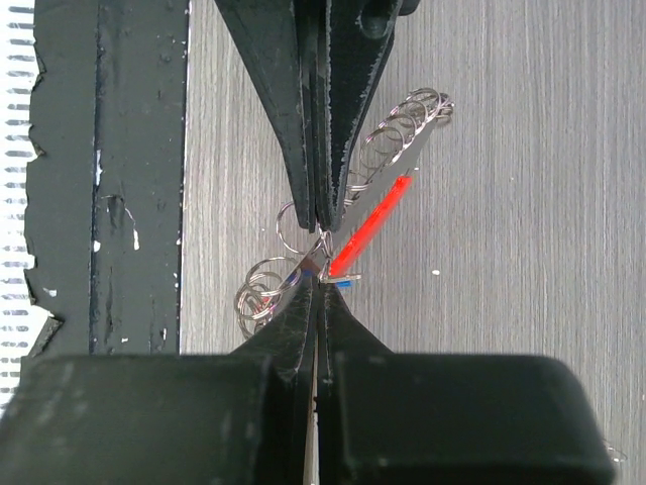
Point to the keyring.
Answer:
(403, 133)

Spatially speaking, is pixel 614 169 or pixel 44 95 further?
pixel 614 169

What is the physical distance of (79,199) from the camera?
27.2 centimetres

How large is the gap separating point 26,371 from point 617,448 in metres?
0.446

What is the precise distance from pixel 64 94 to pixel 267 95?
241 mm

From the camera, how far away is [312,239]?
29.0 cm

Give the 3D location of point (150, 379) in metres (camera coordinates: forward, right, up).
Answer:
(0.033, -0.015, -0.012)

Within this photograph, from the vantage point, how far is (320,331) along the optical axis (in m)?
0.095

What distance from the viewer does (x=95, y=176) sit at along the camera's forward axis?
273mm

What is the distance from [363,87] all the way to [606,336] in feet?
1.065

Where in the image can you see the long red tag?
(373, 229)

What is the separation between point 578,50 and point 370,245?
230 millimetres

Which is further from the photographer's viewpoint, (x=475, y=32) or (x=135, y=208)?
(x=475, y=32)

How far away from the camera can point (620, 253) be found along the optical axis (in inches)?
12.43

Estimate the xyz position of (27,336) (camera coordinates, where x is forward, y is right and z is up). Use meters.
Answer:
(0.268, -0.203, -0.065)

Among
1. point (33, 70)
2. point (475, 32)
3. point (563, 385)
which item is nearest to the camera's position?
point (563, 385)

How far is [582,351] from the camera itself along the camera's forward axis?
0.312 metres

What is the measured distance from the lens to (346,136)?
114 millimetres

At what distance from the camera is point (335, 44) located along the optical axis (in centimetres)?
9.4
